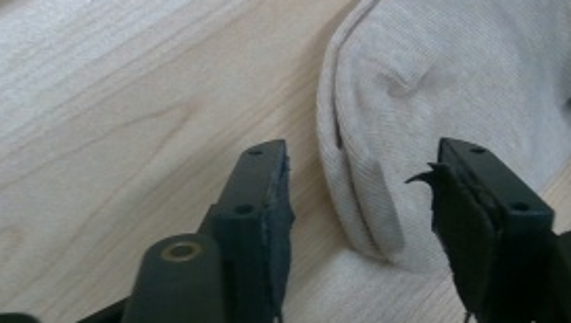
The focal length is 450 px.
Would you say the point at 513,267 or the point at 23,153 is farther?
the point at 23,153

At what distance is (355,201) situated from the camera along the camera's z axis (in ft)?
0.395

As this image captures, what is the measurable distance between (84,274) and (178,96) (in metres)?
0.049

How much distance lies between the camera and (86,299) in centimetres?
11.1

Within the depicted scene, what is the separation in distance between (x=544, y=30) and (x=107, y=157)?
138mm

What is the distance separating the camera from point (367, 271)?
0.126 meters

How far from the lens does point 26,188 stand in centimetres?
11.1

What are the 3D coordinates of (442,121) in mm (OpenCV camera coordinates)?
(47, -12, 130)

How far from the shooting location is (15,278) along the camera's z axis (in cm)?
10.8

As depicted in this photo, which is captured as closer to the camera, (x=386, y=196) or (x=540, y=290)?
(x=540, y=290)

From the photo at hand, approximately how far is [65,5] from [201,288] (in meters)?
0.087

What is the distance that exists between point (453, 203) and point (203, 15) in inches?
3.17

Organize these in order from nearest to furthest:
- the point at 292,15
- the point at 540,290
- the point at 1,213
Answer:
the point at 540,290 → the point at 1,213 → the point at 292,15

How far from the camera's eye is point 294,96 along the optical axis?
127mm

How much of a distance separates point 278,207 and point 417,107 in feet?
0.205

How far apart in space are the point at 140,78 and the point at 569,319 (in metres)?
0.107

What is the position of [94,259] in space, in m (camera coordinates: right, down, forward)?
(-0.045, 0.024, 0.112)

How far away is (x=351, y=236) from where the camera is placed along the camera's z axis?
0.122 m

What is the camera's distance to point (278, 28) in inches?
5.05

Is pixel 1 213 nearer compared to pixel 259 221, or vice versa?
pixel 259 221

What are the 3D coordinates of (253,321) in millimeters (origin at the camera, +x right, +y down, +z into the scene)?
(-5, 27, 77)

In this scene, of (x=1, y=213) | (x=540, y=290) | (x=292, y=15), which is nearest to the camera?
(x=540, y=290)

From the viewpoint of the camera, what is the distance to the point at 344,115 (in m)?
0.122
